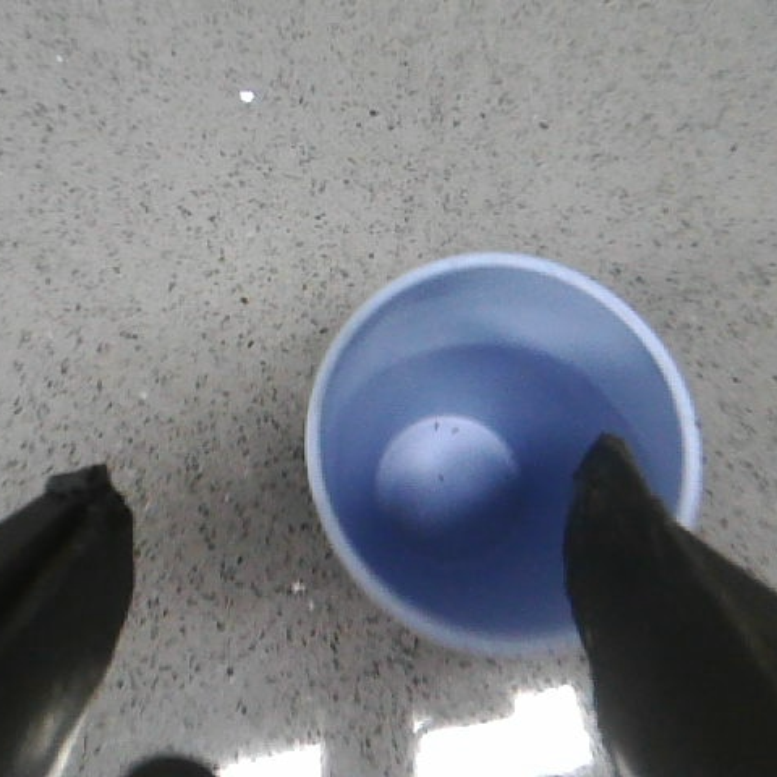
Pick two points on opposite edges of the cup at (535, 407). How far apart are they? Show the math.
True size: about 7.8 cm
Opposite edges: (358, 580), (633, 313)
Size in the image = sqrt((633 - 358)^2 + (580 - 313)^2) = 383 px
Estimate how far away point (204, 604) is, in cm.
25.0
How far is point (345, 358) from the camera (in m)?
0.171
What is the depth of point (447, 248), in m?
0.285
